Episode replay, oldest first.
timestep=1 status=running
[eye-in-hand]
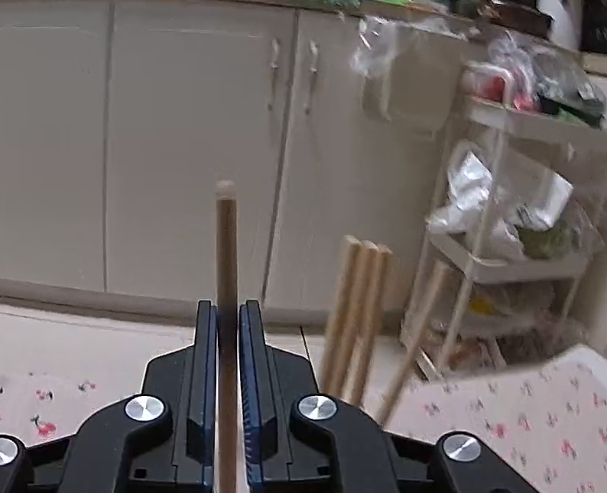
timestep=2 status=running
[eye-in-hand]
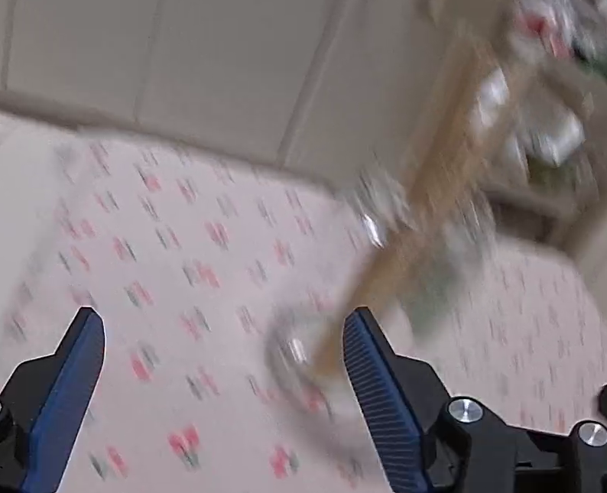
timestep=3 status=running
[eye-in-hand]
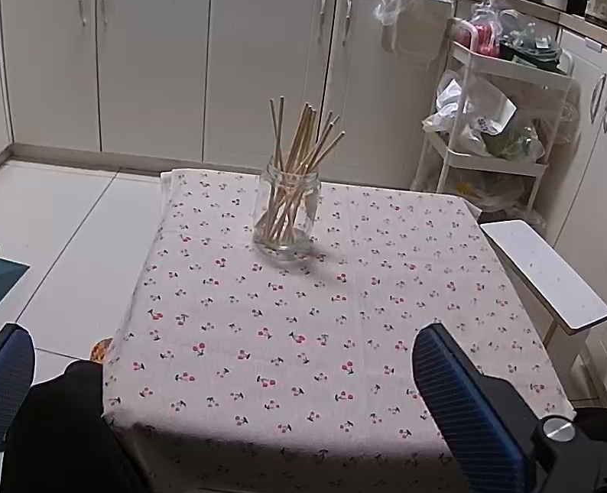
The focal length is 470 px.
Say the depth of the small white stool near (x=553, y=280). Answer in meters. approximately 0.974 meters
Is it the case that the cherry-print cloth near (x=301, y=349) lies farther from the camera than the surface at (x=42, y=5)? no
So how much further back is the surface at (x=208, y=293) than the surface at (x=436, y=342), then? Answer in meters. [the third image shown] approximately 0.447 meters
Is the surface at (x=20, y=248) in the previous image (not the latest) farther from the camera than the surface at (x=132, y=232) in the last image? no
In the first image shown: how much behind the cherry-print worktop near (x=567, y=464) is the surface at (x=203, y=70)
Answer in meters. approximately 0.584 meters
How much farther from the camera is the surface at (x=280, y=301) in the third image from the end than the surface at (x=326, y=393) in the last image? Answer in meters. 0.659 meters
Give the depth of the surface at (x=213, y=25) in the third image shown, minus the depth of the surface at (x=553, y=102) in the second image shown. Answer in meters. 0.430 meters
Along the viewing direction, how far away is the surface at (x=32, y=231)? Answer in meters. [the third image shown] approximately 1.233 meters
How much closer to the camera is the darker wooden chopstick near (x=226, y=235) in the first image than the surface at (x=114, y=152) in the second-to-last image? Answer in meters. 0.189 meters
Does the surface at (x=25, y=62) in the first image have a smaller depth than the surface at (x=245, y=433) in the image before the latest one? no
